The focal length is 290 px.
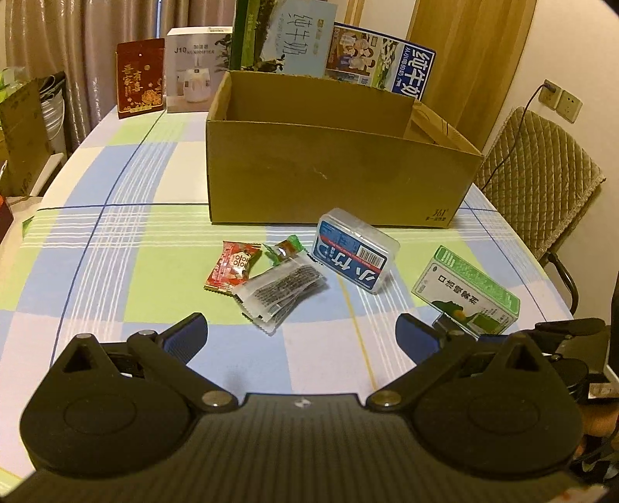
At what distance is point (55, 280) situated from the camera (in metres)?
0.230

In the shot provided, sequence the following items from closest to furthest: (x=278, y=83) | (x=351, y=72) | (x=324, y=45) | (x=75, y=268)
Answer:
1. (x=75, y=268)
2. (x=278, y=83)
3. (x=324, y=45)
4. (x=351, y=72)

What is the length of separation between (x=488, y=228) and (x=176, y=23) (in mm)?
1518

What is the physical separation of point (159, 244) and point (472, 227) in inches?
18.45

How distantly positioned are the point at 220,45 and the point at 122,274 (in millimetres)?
475

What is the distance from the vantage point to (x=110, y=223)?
30.4cm

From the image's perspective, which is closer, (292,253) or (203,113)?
(292,253)

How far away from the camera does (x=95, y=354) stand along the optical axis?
0.067m

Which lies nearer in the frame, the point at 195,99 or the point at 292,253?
the point at 292,253

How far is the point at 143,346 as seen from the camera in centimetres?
7.9

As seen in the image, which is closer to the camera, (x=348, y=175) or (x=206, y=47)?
(x=348, y=175)

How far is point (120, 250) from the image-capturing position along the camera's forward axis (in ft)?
0.918

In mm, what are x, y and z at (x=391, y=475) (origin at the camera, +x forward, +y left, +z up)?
(37, -16, -41)

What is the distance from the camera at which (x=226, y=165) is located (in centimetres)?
27.8

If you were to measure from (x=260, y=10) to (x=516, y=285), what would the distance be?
66.0cm

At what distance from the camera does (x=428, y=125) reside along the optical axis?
421 millimetres

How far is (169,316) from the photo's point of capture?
0.240m

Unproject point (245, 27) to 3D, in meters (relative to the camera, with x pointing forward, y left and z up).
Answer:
(0.440, 0.113, 0.429)

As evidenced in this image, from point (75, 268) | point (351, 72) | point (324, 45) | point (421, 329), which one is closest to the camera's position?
point (421, 329)

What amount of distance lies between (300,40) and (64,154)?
1457 millimetres

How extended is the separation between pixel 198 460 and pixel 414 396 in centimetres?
5.1

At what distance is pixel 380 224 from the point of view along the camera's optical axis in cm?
37.7

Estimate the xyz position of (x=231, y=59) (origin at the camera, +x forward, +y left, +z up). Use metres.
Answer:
(0.489, 0.145, 0.380)
